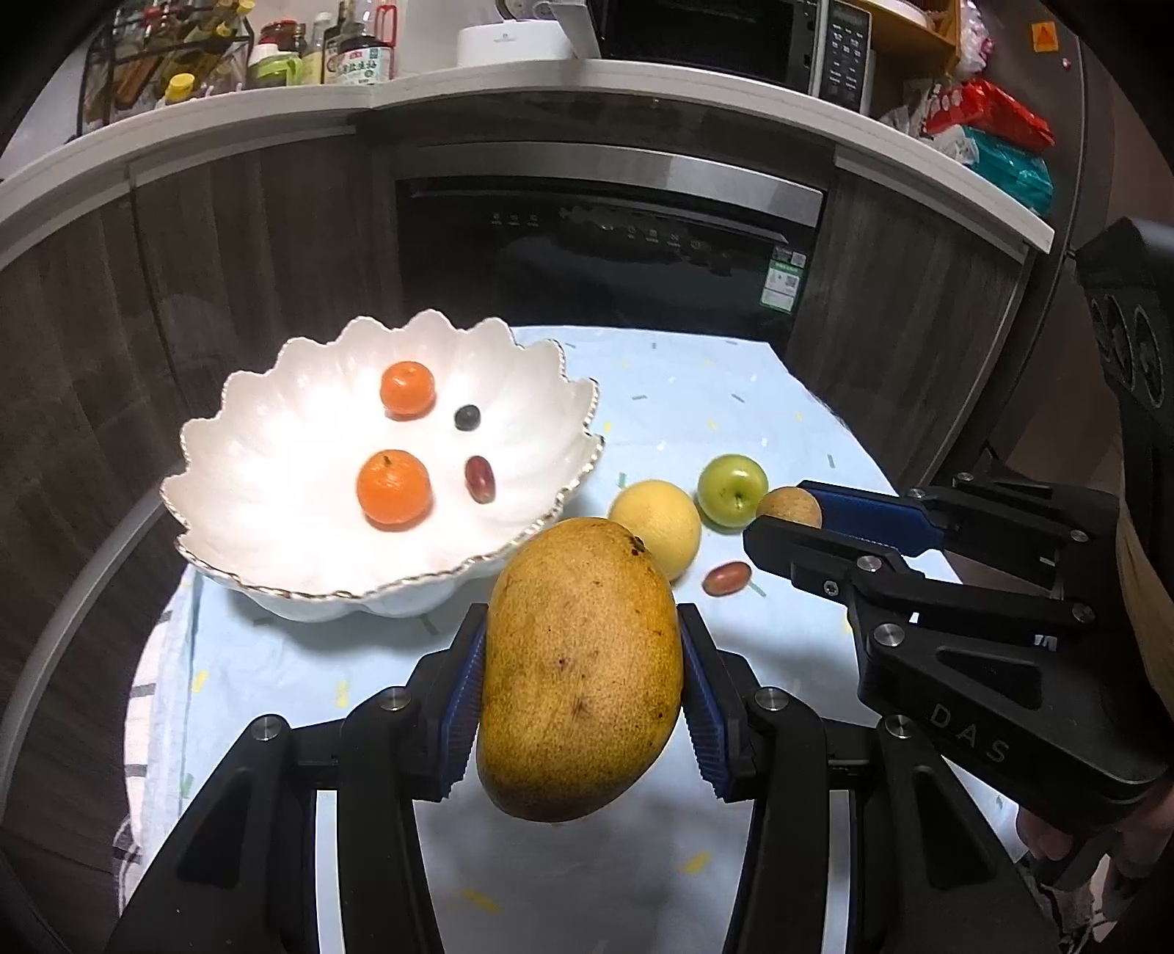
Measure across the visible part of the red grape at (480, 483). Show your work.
Physical size ≈ 3.1 cm
Opposite edges: (478, 456), (482, 503)
Apparent size = √((482 - 478)² + (503 - 456)²) = 47 px
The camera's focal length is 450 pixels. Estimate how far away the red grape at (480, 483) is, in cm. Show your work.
Depth = focal length × physical size / apparent size = 450 × 3.1 / 47 = 29.7 cm
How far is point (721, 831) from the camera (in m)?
0.153
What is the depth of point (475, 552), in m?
0.251
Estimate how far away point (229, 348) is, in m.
0.390
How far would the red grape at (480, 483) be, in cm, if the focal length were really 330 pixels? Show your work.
Depth = focal length × physical size / apparent size = 330 × 3.1 / 47 = 21.8 cm
